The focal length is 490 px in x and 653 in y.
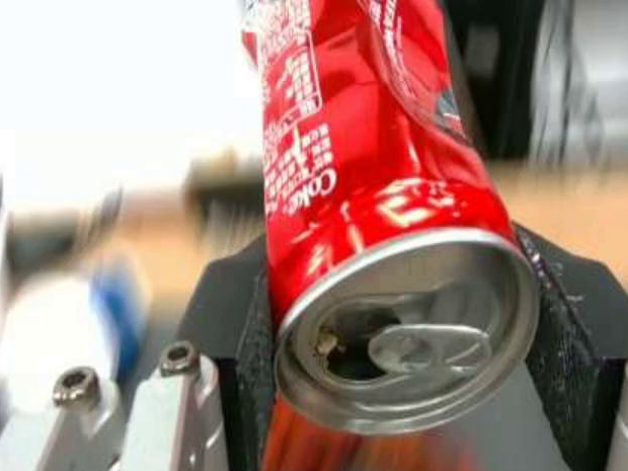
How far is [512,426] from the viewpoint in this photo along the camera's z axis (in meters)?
0.301

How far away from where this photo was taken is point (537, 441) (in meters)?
0.289

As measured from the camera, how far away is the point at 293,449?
1.039 ft

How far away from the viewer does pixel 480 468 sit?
28.6cm

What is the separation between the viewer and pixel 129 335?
1.372 feet

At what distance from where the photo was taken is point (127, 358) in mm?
413

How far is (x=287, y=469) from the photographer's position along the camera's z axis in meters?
0.308

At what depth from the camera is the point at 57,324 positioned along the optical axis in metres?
0.403

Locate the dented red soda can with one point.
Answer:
(376, 165)
